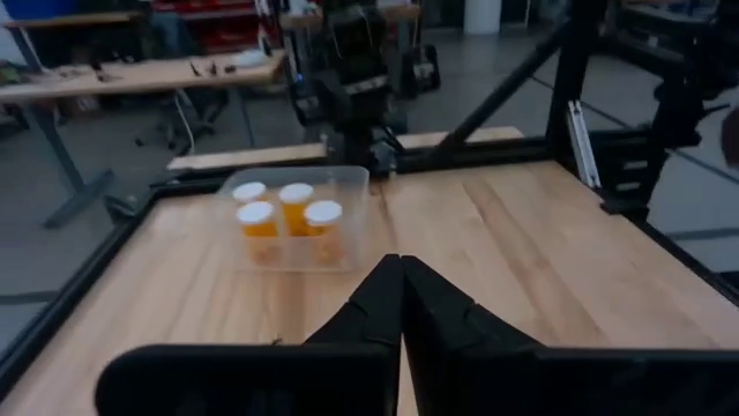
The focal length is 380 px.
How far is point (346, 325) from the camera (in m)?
0.07
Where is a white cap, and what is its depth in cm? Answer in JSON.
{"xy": [325, 212], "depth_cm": 46.6}
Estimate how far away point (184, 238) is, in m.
0.57
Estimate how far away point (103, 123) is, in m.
4.07
